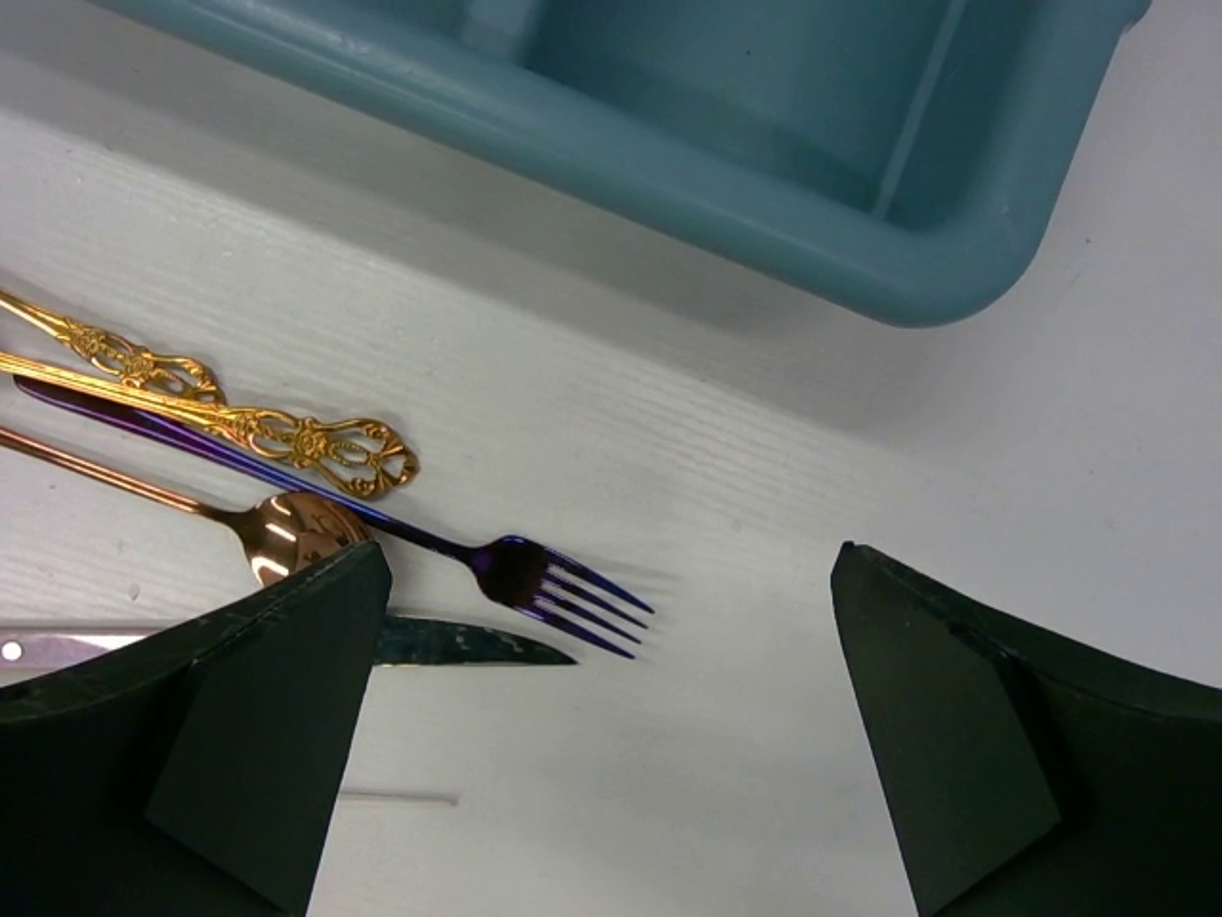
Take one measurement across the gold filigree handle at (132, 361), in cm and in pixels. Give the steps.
Real size ≈ 5.9 cm
Edges: (38, 328), (225, 395)
Size in the image = √((225 - 38)² + (395 - 328)²) = 199 px
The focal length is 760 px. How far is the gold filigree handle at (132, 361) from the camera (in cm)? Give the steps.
Depth = focal length · real size / size in the image = 760 · 5.9 / 199 = 22.5 cm
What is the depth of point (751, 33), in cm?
24.4
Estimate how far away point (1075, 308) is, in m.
0.262
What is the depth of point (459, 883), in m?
0.257
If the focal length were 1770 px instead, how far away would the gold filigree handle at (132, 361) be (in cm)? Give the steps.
Depth = focal length · real size / size in the image = 1770 · 5.9 / 199 = 52.5 cm
